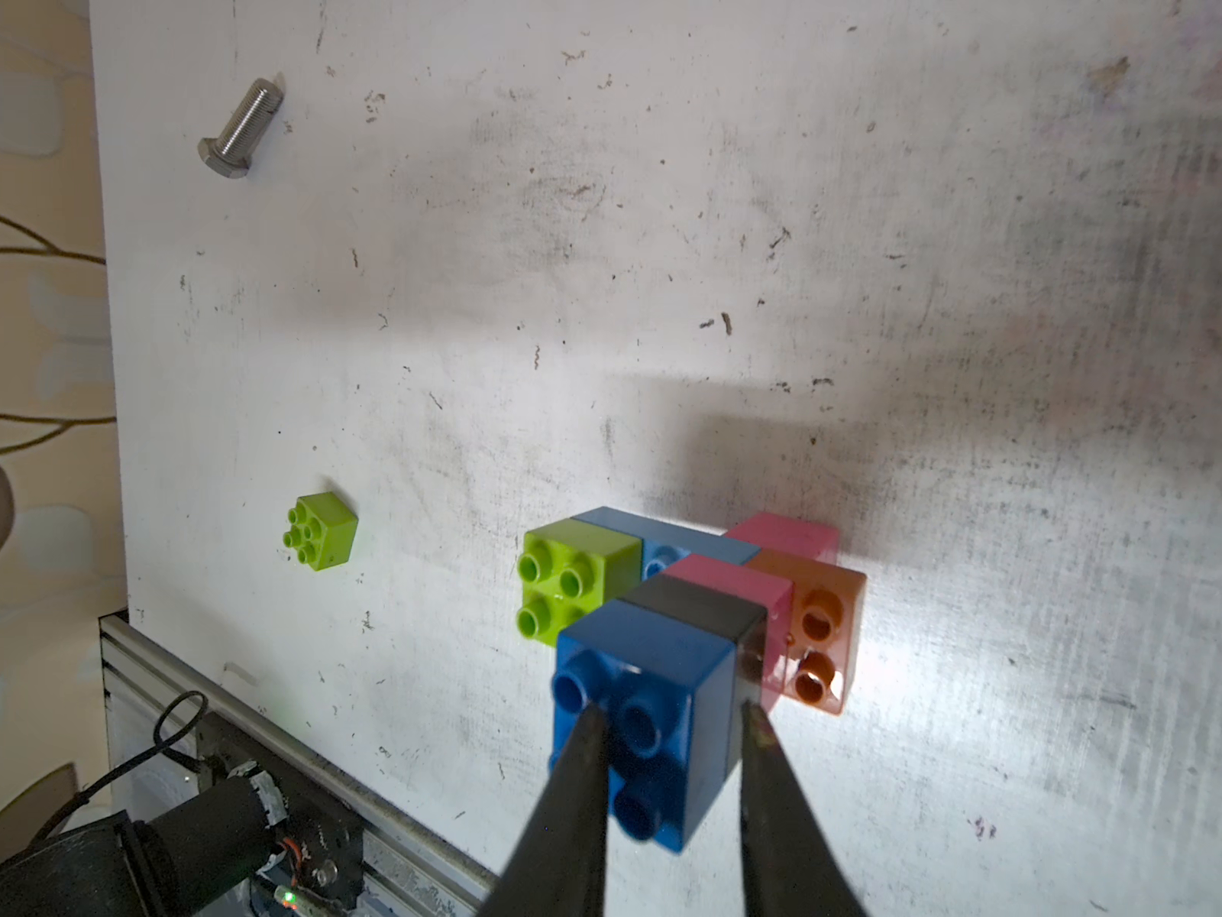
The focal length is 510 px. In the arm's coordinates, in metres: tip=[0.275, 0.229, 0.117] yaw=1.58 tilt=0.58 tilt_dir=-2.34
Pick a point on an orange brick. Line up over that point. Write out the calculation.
Orange brick: pixel (825, 626)
Where the gripper would land: (680, 738)
Error right in the image: about 0.015 m
Error up in the image: about -0.001 m
Image right, in the arm's axes = (cos(yaw), sin(yaw)) = (cos(1.58), sin(1.58)) = (-0.009, 1.000)
Image up, in the arm's axes = (-sin(yaw), cos(yaw)) = (-1.000, -0.009)
Move = error right * image right + error up * image up = 0.015 * (-0.009, 1.000) + (-0.001) * (-1.000, -0.009) = (0.001, 0.015) m
Goal = tip + move = (0.275, 0.229) + (0.001, 0.015) = (0.276, 0.244) m
Distance to move = sqrt(0.001^2 + 0.015^2) = 0.015 m
Lined up before moving (within 0.02 m)? 0.015 < 0.02, so yes
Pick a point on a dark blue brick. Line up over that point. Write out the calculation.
Dark blue brick: pixel (644, 691)
Where the gripper would land: (680, 738)
Error right in the image: about -0.008 m
Error up in the image: about 0.007 m
Image right, in the arm's axes = (cos(yaw), sin(yaw)) = (cos(1.58), sin(1.58)) = (-0.009, 1.000)
Image up, in the arm's axes = (-sin(yaw), cos(yaw)) = (-1.000, -0.009)
Move = error right * image right + error up * image up = -0.008 * (-0.009, 1.000) + 0.007 * (-1.000, -0.009) = (-0.007, -0.008) m
Goal = tip + move = (0.275, 0.229) + (-0.007, -0.008) = (0.268, 0.221) m
Distance to move = sqrt((-0.007)^2 + (-0.008)^2) = 0.011 m
Lined up before moving (within 0.02 m)? 0.011 < 0.02, so yes
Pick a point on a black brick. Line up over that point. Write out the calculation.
Black brick: pixel (697, 610)
Where the gripper would land: (680, 738)
Error right in the image: about -0.010 m (measured parallel to the ground, though from here the point appears right of the landing spot)
Error up in the image: about 0.011 m
Image right, in the arm's axes = (cos(yaw), sin(yaw)) = (cos(1.58), sin(1.58)) = (-0.009, 1.000)
Image up, in the arm's axes = (-sin(yaw), cos(yaw)) = (-1.000, -0.009)
Move = error right * image right + error up * image up = -0.010 * (-0.009, 1.000) + 0.011 * (-1.000, -0.009) = (-0.011, -0.010) m
Goal = tip + move = (0.275, 0.229) + (-0.011, -0.010) = (0.264, 0.219) m
Distance to move = sqrt((-0.011)^2 + (-0.010)^2) = 0.015 m
Lined up before moving (within 0.02 m)? 0.015 < 0.02, so yes
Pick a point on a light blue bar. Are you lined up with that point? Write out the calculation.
Light blue bar: pixel (660, 533)
Where the gripper would land: (680, 738)
Error right in the image: about -0.046 m
Error up in the image: about 0.015 m
Image right, in the arm's axes = (cos(yaw), sin(yaw)) = (cos(1.58), sin(1.58)) = (-0.009, 1.000)
Image up, in the arm's axes = (-sin(yaw), cos(yaw)) = (-1.000, -0.009)
Move = error right * image right + error up * image up = -0.046 * (-0.009, 1.000) + 0.015 * (-1.000, -0.009) = (-0.015, -0.046) m
Goal = tip + move = (0.275, 0.229) + (-0.015, -0.046) = (0.260, 0.183) m
Distance to move = sqrt((-0.015)^2 + (-0.046)^2) = 0.048 m
Lined up (within 0.02 m)? 0.048 >= 0.02, so no
